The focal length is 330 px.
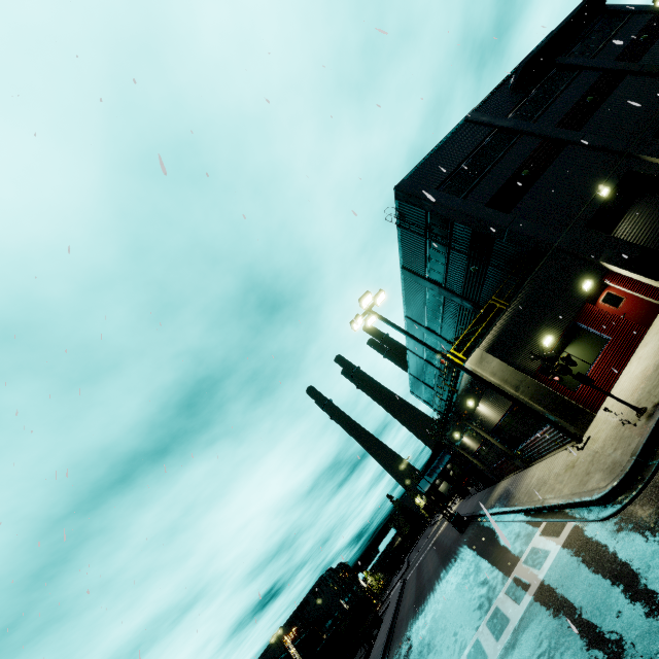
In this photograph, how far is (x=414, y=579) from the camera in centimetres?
3984

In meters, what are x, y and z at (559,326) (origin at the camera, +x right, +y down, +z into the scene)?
(10.31, -0.12, 14.76)

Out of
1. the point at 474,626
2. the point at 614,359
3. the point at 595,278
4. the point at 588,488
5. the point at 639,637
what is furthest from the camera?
the point at 595,278

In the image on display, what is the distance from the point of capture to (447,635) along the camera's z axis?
12883mm

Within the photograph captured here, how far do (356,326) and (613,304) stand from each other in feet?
37.9

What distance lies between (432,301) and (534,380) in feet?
53.6

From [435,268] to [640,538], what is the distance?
21458 mm

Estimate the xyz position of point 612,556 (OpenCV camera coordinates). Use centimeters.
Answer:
(551, 443, 642)

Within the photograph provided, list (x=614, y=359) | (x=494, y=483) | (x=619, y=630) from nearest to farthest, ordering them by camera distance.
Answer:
(x=619, y=630) → (x=614, y=359) → (x=494, y=483)

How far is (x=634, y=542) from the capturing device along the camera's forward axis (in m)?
6.07

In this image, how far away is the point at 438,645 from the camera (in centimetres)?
1321

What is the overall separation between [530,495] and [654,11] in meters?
35.9

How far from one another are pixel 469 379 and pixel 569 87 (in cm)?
2242

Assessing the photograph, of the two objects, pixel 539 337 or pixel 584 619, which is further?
pixel 539 337

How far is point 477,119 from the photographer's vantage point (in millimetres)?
22938

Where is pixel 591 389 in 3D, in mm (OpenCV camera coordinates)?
(10513, 2417, 13219)

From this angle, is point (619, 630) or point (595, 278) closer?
point (619, 630)

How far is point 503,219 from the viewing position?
18156 mm

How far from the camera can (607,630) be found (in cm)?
527

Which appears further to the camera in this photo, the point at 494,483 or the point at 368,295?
the point at 494,483

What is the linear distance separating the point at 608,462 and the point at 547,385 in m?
5.41

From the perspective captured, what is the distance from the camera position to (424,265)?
2594 centimetres

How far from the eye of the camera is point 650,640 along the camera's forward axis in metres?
4.42
